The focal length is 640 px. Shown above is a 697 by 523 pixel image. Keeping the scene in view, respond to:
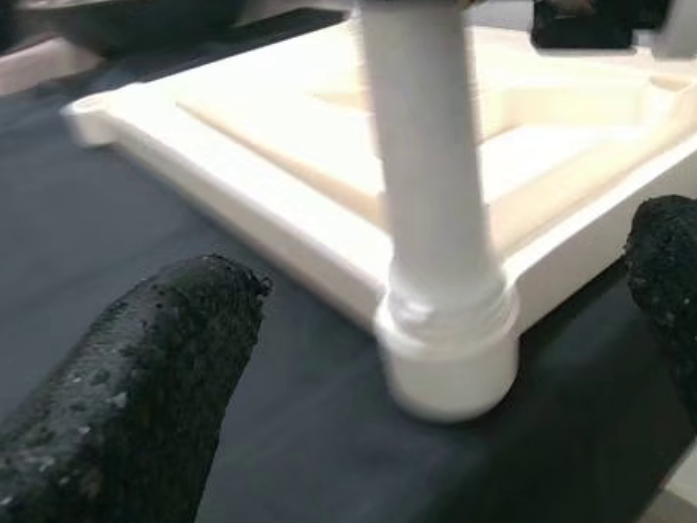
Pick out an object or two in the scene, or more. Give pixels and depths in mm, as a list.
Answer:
- socket (439,343): 222 mm

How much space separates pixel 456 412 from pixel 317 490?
5.5 cm

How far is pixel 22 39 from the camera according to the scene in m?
1.050

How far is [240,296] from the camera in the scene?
0.313ft

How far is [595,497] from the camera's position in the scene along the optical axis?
0.831 feet

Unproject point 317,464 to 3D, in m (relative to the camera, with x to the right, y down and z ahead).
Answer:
(-0.011, 0.071, 0.235)

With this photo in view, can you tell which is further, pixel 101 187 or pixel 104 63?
pixel 104 63

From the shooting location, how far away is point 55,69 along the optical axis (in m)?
1.024

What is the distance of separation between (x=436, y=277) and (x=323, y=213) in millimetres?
114

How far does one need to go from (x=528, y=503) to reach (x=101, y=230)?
1.011 feet

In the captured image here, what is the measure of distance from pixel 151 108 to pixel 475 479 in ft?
1.311

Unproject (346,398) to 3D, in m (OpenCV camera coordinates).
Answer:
(0.000, 0.053, 0.258)

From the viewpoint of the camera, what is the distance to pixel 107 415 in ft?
0.209

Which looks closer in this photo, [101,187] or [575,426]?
[575,426]

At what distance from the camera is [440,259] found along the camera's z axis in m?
0.213

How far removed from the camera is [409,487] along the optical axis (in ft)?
0.719

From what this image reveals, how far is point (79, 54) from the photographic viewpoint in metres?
0.902

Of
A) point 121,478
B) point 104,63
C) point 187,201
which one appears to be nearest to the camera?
point 121,478
